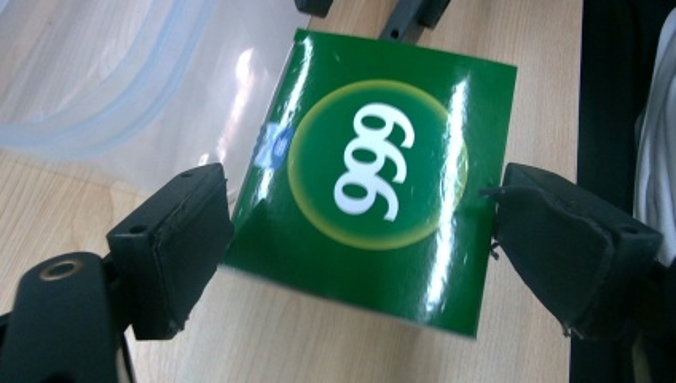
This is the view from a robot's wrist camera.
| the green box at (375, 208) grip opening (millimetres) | 65 |
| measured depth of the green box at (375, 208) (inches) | 3.6 |
